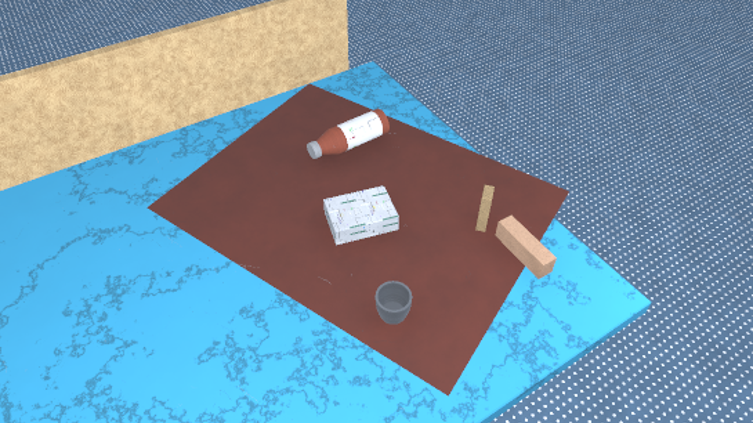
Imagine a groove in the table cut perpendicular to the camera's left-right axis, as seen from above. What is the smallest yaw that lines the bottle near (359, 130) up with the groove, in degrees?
Approximately 55 deg
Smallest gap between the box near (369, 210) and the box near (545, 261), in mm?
Approximately 151 millimetres
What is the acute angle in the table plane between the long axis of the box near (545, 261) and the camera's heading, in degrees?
Approximately 32 deg
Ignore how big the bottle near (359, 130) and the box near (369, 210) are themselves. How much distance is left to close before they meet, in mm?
Approximately 111 millimetres
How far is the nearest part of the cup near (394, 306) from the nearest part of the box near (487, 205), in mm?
Approximately 176 millimetres
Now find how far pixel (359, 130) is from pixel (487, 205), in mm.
Approximately 277 millimetres
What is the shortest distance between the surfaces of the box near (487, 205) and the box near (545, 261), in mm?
Approximately 16 millimetres
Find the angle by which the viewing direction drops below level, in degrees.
Approximately 48 deg
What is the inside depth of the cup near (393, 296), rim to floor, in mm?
Approximately 37 millimetres
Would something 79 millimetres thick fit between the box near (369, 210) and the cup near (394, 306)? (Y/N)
Y
